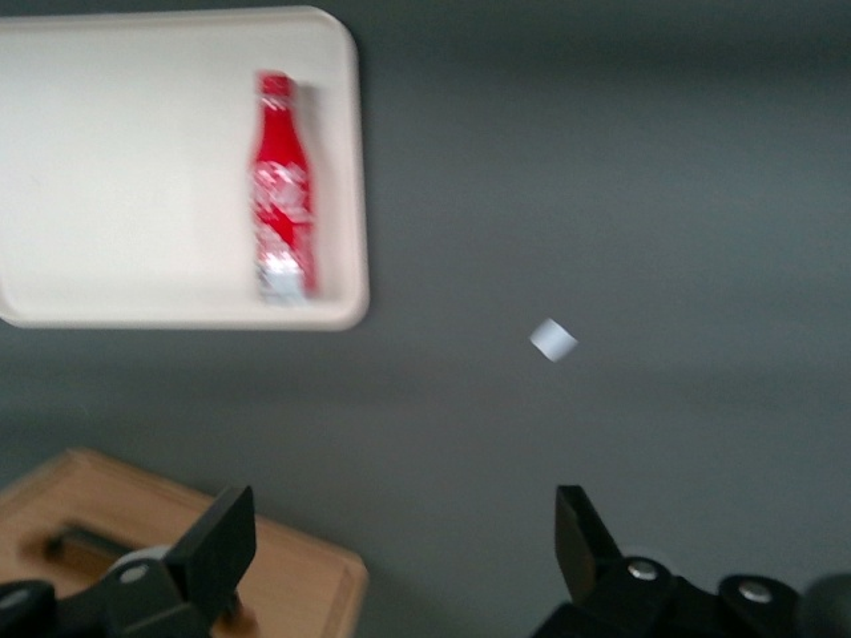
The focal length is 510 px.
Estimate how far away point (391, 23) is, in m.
0.416
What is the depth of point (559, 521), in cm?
13.4
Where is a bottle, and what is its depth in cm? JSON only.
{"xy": [282, 202], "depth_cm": 41.7}
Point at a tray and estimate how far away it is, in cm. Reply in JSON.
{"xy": [128, 112], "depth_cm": 44.4}
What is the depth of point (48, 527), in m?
0.471
